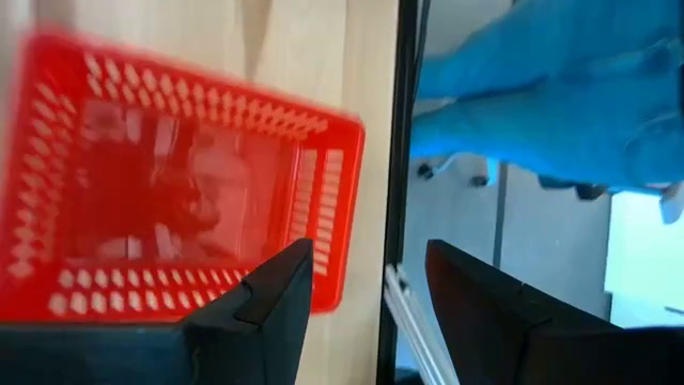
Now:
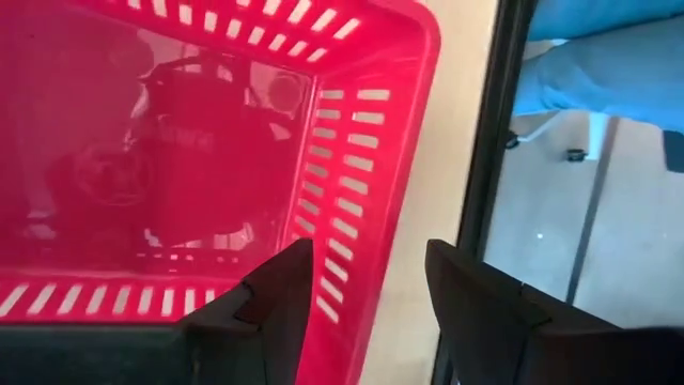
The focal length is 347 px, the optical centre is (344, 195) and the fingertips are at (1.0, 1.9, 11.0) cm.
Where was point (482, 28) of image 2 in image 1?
[386, 110]
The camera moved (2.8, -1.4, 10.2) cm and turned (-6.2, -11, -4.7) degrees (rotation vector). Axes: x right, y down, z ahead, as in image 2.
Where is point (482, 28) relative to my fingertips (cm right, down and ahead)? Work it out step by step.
Same point in image 1: (386, 110)
Lens distortion: small
With the camera's turn undone = (386, 110) rotated by (6.2, 11, 4.7) degrees = (468, 71)
Disparity in y = 71 - 28 = 43 px
Pixels from centre = 71 - 195 = -124 px
Depth = (focal length * move down - pixels from centre * move ahead) / disparity = (347 * (-1.4) - (-124) * 10.2) / 43 = (-485.8 - (-1264.8)) / 43 = 779 / 43 = 18.1 cm
Right of the camera = (x - centre x) * depth / focal length = (482 - 344) * 18.1 / 347 = 7.2 cm
Down from the camera = (y - centre y) * depth / focal length = (28 - 195) * 18.1 / 347 = -8.7 cm
From the fingertips = (right, down, depth) - fingertips = (7.2, -8.7, 18.1) - (1.0, 1.9, 11.0) = (6.2, -10.6, 7.1) cm
Between the fingers? no
